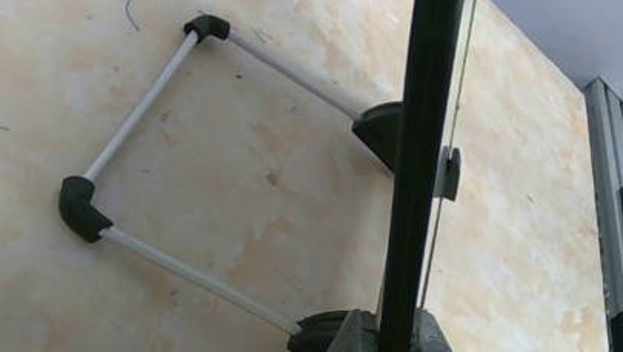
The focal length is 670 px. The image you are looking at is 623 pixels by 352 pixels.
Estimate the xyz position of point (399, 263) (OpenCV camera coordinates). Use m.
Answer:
(0.015, 0.015, 0.109)

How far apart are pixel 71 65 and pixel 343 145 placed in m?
0.148

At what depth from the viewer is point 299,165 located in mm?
344

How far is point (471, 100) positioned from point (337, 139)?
18.9 centimetres

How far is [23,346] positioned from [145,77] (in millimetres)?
142

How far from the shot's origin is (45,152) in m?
0.259

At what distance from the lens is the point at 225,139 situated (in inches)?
12.66

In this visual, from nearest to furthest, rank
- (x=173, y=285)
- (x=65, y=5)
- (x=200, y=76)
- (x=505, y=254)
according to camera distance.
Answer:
(x=173, y=285), (x=65, y=5), (x=200, y=76), (x=505, y=254)

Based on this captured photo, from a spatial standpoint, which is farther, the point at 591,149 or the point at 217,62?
the point at 591,149

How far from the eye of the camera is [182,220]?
0.910ft

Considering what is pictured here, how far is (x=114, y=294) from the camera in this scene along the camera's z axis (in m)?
0.239

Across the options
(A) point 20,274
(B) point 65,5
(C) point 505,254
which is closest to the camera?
(A) point 20,274

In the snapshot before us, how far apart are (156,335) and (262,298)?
5.2cm

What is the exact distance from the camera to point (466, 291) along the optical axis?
370mm

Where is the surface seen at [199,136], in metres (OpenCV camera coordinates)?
(-0.050, -0.017, 0.313)

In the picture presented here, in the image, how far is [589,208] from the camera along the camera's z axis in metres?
0.553

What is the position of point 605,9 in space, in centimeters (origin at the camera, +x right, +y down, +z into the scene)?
(33.4, -19.0, 74.1)

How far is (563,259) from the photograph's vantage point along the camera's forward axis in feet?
1.539

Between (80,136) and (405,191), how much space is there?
200 mm

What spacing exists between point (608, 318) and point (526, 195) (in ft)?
0.363

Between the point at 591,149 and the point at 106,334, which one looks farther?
the point at 591,149

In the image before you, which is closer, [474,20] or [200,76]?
[200,76]

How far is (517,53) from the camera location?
2.172 feet
